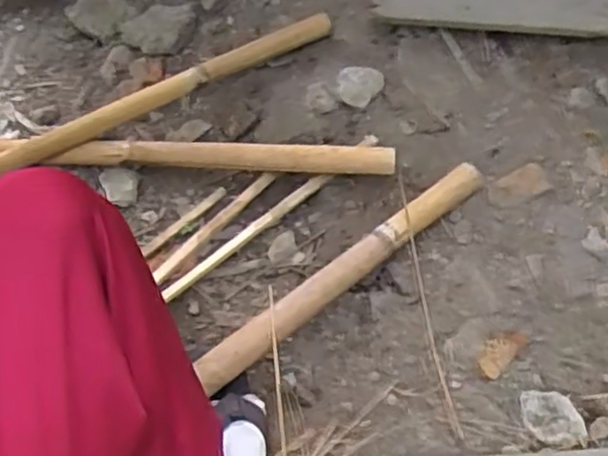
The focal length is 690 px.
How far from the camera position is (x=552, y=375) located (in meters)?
0.823

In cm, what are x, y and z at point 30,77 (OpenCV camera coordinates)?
(-45.6, -25.1, 112.9)

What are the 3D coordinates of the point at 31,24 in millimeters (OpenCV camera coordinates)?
(-482, -360, 1194)

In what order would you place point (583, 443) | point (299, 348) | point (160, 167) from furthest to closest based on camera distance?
point (160, 167) → point (299, 348) → point (583, 443)

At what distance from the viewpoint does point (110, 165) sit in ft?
3.238

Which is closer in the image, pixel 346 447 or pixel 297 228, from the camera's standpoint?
pixel 346 447

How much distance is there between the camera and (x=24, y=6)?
1.203 meters

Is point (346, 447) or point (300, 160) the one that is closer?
point (346, 447)

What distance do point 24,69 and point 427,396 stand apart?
32.73 inches

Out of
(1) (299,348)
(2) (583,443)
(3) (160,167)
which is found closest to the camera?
(2) (583,443)

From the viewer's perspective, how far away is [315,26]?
1.015 m

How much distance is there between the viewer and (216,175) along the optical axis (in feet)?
3.212

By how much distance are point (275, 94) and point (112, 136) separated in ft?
0.829

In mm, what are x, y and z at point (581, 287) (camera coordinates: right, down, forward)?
(334, 72, 862)

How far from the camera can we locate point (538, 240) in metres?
0.886

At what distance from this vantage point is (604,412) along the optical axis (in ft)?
2.634

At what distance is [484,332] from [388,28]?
472 millimetres

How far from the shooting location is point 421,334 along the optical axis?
859mm

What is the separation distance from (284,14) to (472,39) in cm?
29.4

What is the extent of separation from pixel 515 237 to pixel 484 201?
0.194ft

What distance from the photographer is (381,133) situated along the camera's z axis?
0.974 meters

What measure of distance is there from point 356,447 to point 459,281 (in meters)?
0.241

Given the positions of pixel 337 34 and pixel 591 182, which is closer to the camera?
pixel 591 182
